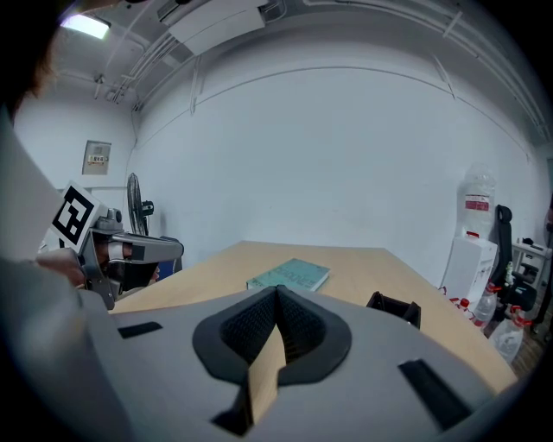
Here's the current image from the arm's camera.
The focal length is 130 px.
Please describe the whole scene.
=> A gripper with dark, textured fingers points toward a light wooden table that holds a green book and a small black object. To the left are a fan and another device with a black-and-white square marker, and to the right are a large clear bottle and some plastic containers. Behind the table is a plain white wall, with pipes and a light overhead.
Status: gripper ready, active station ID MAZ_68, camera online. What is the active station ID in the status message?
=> The active station ID is MAZ_68.
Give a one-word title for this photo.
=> Workspace
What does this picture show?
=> It shows a gripper's view of a light wooden table with a green book and a small black object on it, in front of a white wall.
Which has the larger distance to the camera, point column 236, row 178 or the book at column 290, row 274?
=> Point column 236, row 178
